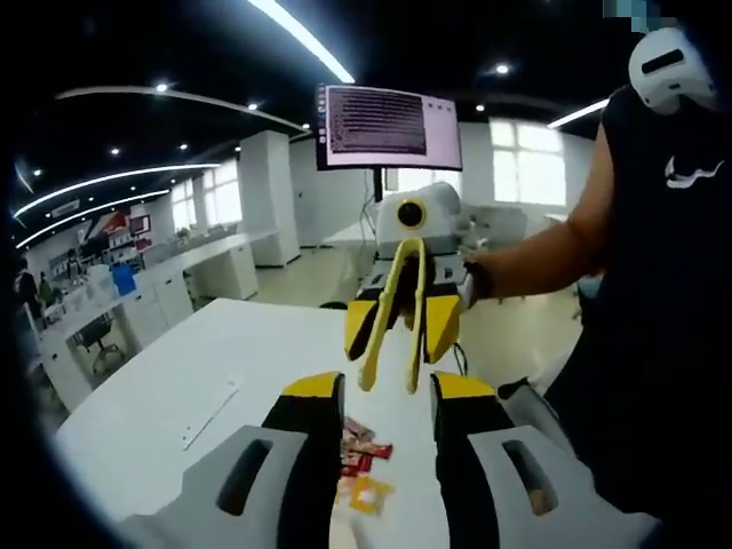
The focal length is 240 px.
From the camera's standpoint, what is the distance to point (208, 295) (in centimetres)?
290.3

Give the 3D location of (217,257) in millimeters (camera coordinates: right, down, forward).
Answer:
(-2179, -184, 2651)

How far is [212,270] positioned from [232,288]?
1.436 ft

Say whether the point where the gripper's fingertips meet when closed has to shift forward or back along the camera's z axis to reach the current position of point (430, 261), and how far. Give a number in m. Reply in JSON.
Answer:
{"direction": "forward", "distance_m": 0.096}

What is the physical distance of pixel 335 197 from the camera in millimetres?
4711

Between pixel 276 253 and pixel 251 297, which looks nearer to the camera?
pixel 251 297

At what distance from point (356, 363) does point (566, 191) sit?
519.0 cm

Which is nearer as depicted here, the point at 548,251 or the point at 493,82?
the point at 548,251

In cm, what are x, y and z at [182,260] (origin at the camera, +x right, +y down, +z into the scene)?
(-260.9, -15.1, 233.9)

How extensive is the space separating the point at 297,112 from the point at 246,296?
3172mm

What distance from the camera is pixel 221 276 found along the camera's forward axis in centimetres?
273.6

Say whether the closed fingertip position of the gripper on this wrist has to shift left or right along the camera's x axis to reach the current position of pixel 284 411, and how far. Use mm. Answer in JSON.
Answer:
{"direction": "left", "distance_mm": 32}

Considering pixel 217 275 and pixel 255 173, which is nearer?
pixel 217 275

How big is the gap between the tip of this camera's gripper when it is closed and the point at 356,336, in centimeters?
2.2

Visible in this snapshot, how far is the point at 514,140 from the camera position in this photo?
363.8 centimetres

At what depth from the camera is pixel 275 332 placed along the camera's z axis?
0.797 meters

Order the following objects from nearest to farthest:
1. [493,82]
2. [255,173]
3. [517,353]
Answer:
[517,353] → [493,82] → [255,173]

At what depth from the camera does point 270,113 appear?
3.056 meters

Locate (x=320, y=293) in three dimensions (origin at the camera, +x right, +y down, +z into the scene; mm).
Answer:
(-780, 270, 2966)

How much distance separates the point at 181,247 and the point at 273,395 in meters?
4.110

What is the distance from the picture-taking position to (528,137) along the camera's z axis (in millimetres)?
3547

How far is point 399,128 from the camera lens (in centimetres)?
80.3

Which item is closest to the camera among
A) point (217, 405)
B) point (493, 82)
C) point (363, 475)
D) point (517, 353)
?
point (363, 475)

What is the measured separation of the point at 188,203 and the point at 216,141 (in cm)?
187.3

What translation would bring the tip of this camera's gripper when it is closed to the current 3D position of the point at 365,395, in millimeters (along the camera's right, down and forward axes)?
(-39, 240, 393)

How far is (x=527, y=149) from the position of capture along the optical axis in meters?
3.625

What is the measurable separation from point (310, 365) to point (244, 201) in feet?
14.876
